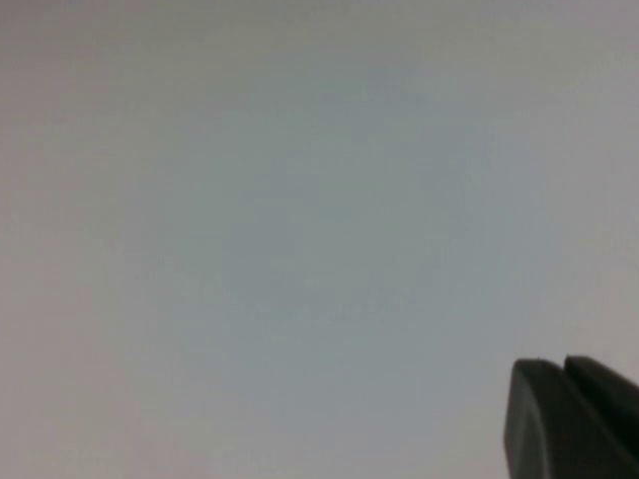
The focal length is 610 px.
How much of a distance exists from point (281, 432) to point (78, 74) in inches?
11.01

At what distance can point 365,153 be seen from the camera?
413 millimetres

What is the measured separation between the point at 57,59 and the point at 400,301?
289 mm

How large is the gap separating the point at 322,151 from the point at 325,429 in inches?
7.21

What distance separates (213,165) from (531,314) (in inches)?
9.10

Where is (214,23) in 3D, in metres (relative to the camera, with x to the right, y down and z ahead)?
(-0.073, -0.150, 0.429)

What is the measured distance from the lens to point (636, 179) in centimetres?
40.7

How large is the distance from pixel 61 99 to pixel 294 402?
0.854 ft

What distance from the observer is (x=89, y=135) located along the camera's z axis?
0.421 m

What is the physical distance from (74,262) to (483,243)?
27.2cm

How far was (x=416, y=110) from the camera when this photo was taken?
41.6cm

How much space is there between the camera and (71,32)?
0.431 m

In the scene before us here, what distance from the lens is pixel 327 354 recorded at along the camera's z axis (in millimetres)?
397

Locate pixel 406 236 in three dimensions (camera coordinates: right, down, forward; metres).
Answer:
(0.058, -0.002, 0.405)

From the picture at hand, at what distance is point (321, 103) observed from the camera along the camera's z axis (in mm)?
419

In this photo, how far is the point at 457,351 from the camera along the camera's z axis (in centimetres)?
39.4

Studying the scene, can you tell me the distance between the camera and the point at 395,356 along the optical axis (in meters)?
0.395

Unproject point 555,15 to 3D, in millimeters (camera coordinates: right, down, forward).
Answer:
(160, -152, 422)
